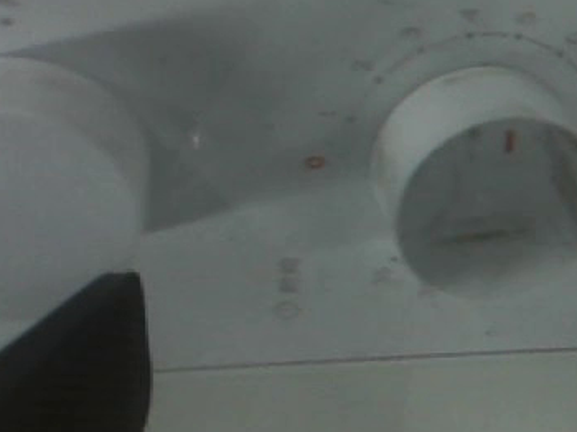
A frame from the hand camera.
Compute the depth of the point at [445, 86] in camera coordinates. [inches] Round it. Looks like 5 in.
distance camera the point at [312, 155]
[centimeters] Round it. Maybe 14 cm.
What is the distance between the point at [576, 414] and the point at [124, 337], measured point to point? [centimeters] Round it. Just about 11 cm.
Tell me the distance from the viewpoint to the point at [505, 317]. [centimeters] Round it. That's 17 cm.
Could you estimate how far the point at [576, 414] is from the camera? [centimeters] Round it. I'd estimate 19 cm.
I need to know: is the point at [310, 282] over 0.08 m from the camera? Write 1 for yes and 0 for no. 1
